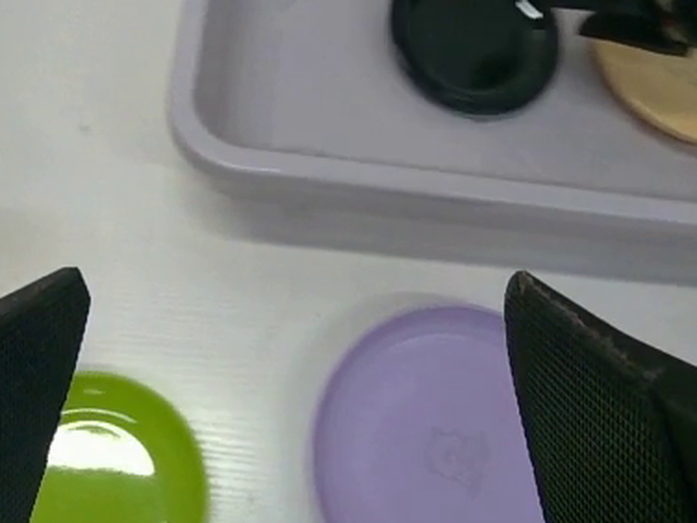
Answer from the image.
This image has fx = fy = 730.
Prompt: I want the one farther from the camera, the lime green plate near column 101, row 509 or the spot at column 15, row 89.
Response: spot at column 15, row 89

Prompt: Give the depth of the lavender plate near column 442, row 460 relative to the camera. Answer in m. A rough figure will do. Just the number.
Response: 0.49

Prompt: does the camera sit more than 1.2m from the spot at column 34, row 95
Response: no

Prompt: Please tell me the depth of the spot at column 247, row 290 as seen from the camera. Answer in m. A rough figure will do. Just the number.
Response: 0.50

Prompt: I want to know how far the lime green plate near column 101, row 509 is from the lavender plate near column 442, row 460. Answer in m. A rough figure will do. Just the number.
Response: 0.21

Prompt: Looking at this photo, what's the depth of the spot at column 258, row 204 (m)? A rough figure will do. Just the number.
Response: 0.52

